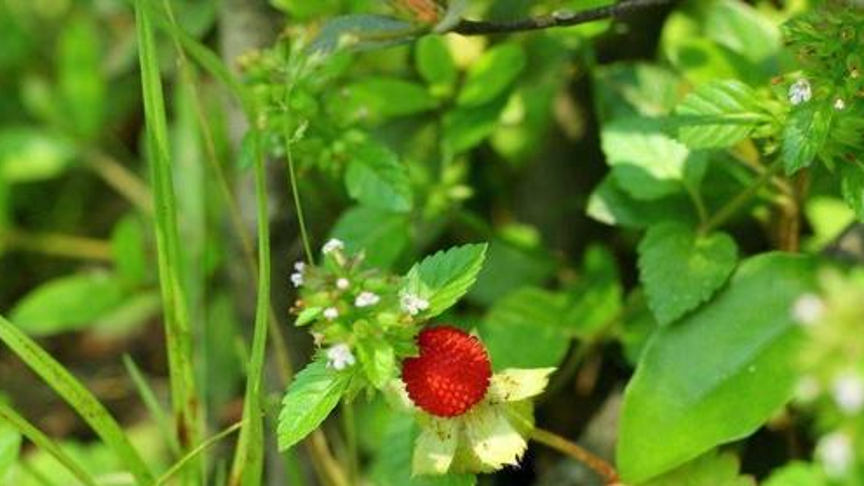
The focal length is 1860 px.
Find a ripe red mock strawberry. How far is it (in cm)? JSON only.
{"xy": [446, 371], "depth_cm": 23.2}
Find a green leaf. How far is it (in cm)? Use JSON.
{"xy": [713, 377], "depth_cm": 26.1}
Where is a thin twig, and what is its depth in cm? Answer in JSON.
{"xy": [577, 453], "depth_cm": 26.2}
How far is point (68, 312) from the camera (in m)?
0.34
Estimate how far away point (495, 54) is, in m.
0.29
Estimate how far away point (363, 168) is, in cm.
27.2
